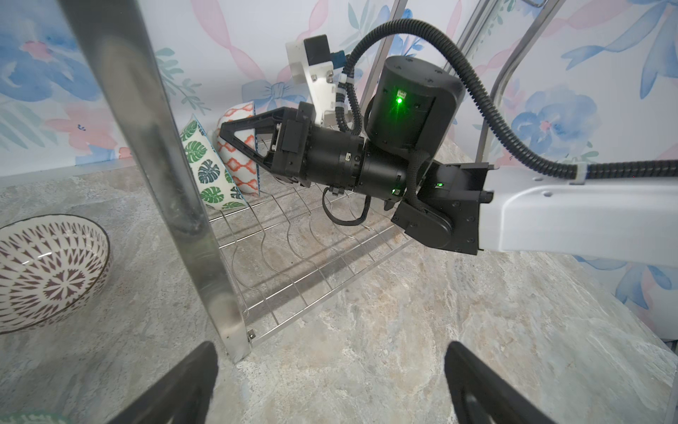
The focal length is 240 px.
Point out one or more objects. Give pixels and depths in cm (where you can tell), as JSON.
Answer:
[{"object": "red lattice bowl", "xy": [240, 167], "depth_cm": 27.2}, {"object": "brown-patterned bowl", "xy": [48, 271]}, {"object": "green-leaf bowl", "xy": [207, 172], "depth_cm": 26.0}]

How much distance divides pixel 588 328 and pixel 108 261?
28.44 inches

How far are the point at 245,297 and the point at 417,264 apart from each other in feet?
0.91

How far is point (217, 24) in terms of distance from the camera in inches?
13.71

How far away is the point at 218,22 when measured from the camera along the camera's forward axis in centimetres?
34.7

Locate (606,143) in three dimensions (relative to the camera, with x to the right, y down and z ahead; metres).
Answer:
(0.554, -0.140, 0.482)

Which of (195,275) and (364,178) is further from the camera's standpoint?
(364,178)

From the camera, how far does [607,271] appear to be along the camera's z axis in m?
0.52

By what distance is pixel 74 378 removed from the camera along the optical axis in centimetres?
23.2

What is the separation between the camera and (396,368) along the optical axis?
0.31m

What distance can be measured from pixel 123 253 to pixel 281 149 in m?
0.26

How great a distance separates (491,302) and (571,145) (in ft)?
1.32

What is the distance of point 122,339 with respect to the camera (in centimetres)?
25.7

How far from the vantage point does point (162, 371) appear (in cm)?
25.1

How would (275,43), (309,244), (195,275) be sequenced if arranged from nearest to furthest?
(195,275), (309,244), (275,43)

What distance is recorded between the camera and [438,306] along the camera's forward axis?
0.37m

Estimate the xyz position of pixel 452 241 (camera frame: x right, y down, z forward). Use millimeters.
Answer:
(113, 22, 226)

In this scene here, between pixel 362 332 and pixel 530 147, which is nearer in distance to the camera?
pixel 362 332
